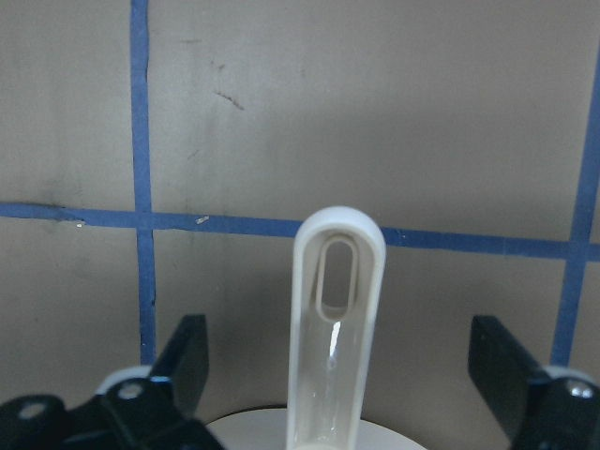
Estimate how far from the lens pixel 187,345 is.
About 12.3 centimetres.
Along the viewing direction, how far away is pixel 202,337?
About 14.2 centimetres.
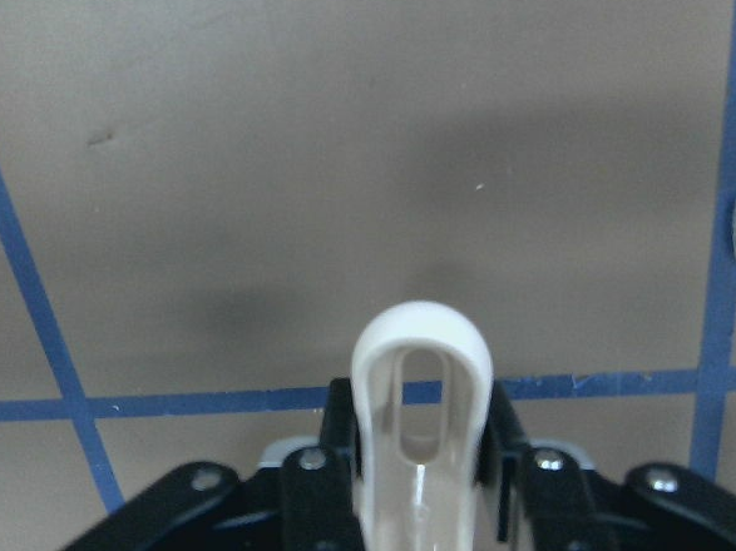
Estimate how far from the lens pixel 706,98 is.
About 17.3 centimetres.
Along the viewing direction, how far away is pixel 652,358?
About 20.5 centimetres.
